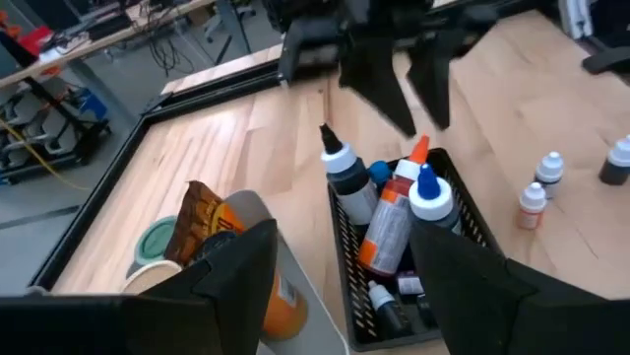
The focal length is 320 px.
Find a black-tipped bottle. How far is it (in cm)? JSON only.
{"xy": [346, 172], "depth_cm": 26.5}
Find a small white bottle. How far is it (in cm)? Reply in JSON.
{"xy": [533, 200], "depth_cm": 24.6}
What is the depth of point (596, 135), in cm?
30.8
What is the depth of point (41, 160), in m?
2.512
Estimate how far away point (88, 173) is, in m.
2.525
